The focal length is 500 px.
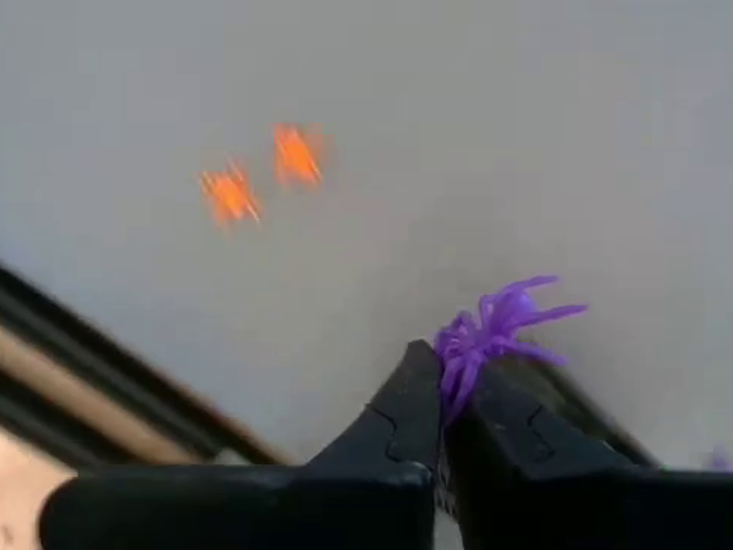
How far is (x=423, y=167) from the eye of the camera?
0.850 ft

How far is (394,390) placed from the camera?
79mm

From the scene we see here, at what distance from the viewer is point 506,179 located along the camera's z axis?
0.874ft

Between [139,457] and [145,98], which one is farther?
[139,457]

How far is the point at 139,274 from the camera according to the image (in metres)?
0.259

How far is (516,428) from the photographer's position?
6.6 centimetres

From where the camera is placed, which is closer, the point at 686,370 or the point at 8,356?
the point at 8,356

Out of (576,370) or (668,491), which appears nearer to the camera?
(668,491)

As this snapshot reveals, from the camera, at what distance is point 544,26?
0.799 feet

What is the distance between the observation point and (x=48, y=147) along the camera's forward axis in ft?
0.768

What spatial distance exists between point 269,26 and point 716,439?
0.392m

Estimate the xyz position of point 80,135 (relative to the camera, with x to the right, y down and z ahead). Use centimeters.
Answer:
(-13.5, -6.6, 23.4)

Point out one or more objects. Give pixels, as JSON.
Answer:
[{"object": "purple spider trinket", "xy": [494, 329]}]

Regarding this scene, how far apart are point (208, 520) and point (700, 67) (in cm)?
31.8

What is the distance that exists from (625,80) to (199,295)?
0.828 ft

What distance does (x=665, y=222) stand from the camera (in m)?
0.285

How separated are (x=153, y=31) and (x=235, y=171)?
0.071 metres

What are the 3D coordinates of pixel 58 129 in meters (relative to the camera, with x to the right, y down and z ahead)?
(-0.144, -0.068, 0.232)
